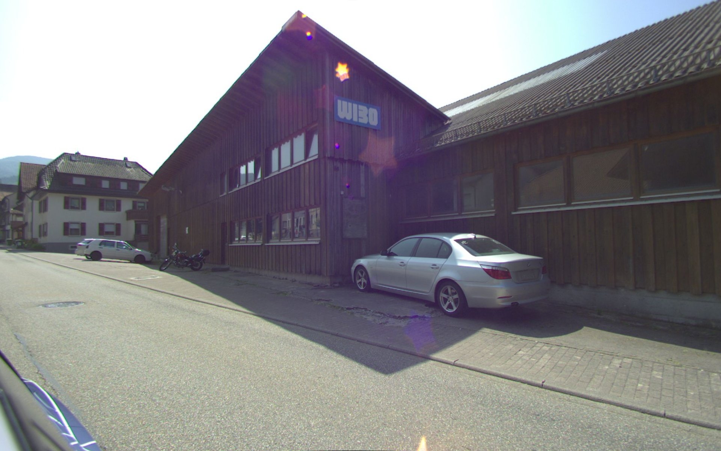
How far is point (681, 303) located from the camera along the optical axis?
20.1 feet

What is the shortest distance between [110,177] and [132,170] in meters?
4.77

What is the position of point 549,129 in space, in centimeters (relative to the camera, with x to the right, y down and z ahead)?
(414, -195, 798)

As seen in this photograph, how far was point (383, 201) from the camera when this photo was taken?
37.7 ft

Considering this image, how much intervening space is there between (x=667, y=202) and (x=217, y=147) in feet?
59.5

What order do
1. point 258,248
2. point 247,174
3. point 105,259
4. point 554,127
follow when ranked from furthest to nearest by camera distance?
point 105,259 > point 247,174 > point 258,248 > point 554,127

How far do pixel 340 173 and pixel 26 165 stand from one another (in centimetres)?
6661

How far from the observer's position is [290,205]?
12287mm

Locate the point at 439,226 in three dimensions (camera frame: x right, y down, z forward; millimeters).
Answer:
(2342, 55, 10381)

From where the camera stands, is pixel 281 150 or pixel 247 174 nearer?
pixel 281 150

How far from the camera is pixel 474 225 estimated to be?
943 centimetres

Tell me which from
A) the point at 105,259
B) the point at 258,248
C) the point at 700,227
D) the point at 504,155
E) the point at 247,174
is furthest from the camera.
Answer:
the point at 105,259

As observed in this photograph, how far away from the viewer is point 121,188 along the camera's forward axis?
48.5m

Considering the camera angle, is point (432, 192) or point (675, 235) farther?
point (432, 192)

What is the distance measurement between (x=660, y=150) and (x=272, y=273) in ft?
37.7

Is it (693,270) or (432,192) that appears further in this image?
(432,192)

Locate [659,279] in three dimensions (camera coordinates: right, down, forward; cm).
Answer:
(515, 90, 633)

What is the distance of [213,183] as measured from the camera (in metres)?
19.7

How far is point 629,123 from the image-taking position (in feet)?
22.0

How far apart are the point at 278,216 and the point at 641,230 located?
1032 cm

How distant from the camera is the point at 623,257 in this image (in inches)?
268

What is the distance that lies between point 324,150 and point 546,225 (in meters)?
5.88

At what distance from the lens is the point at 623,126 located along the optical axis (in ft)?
22.3
